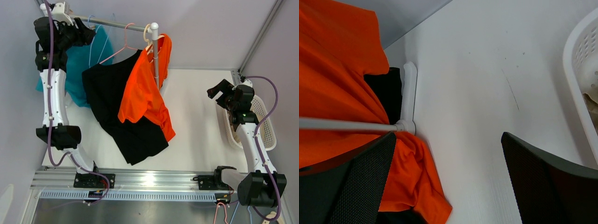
Along the tool axis, the orange cloth near (341, 93) sits beyond the tool tip by 16.9 cm.
The side of the gripper that the orange cloth near (341, 93) is on is the left.
